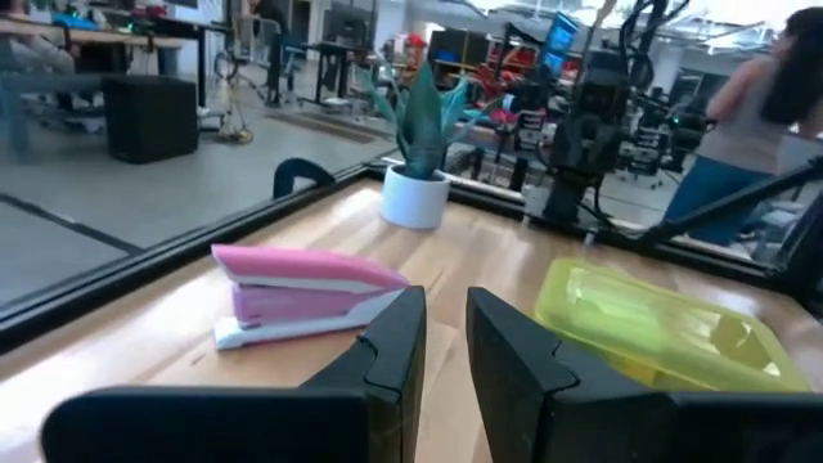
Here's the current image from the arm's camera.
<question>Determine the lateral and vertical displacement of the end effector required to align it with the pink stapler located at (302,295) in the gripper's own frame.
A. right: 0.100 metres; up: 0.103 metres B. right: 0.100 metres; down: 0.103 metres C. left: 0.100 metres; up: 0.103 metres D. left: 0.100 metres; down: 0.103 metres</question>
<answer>D</answer>
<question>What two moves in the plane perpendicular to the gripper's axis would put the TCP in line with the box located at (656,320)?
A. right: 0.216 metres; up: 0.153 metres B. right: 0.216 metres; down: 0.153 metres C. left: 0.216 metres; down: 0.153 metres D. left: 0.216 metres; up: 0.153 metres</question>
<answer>B</answer>
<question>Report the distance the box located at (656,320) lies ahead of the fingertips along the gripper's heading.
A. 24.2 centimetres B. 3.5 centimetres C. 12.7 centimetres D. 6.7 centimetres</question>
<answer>A</answer>
